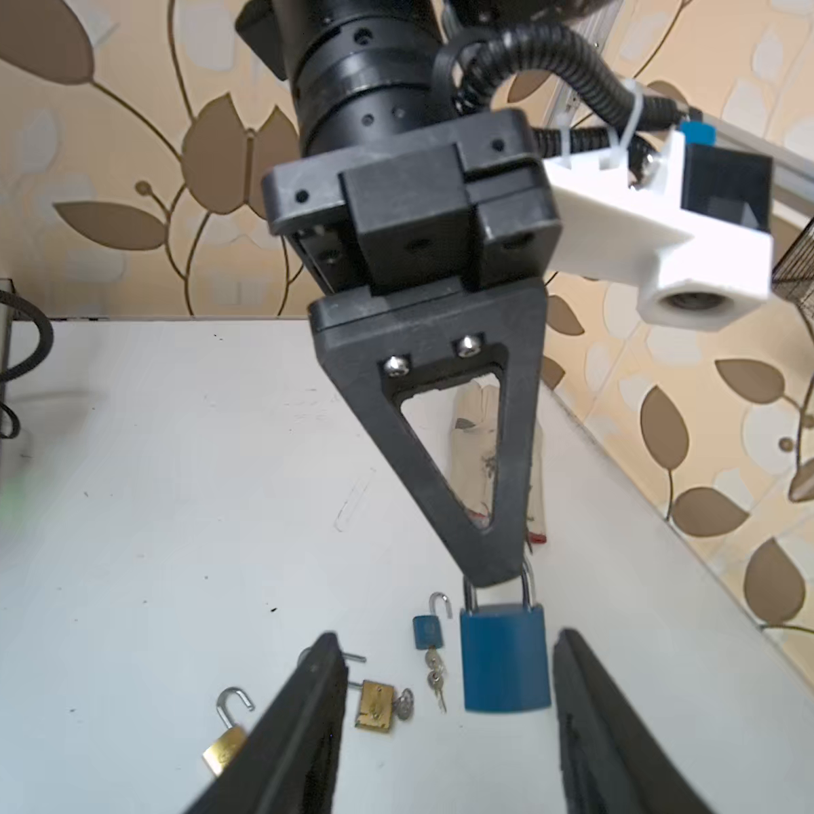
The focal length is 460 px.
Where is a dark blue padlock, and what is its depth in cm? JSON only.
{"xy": [505, 651], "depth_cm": 12.3}
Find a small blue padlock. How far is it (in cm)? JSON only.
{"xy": [429, 637], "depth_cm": 40.4}
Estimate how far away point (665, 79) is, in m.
0.640
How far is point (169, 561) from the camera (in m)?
0.384
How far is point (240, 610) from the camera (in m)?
0.376
